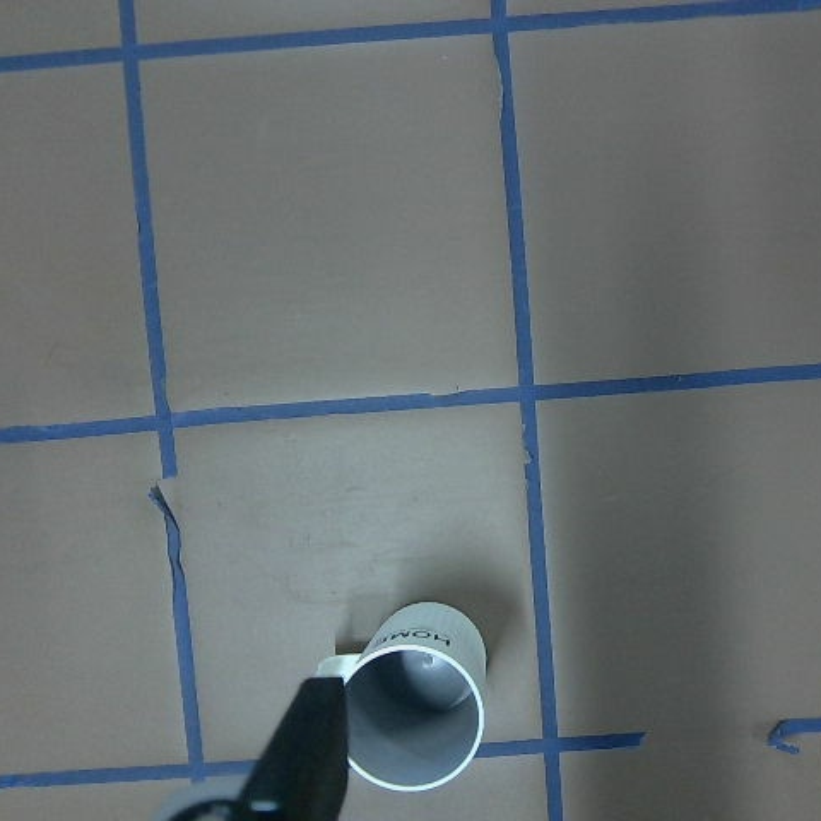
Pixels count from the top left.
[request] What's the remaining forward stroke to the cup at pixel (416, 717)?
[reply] Approx. 13.3 in.
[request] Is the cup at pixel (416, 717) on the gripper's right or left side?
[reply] Should be left.
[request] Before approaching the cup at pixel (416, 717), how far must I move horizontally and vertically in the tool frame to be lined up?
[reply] Move 3.3 in left and 7.1 in down.
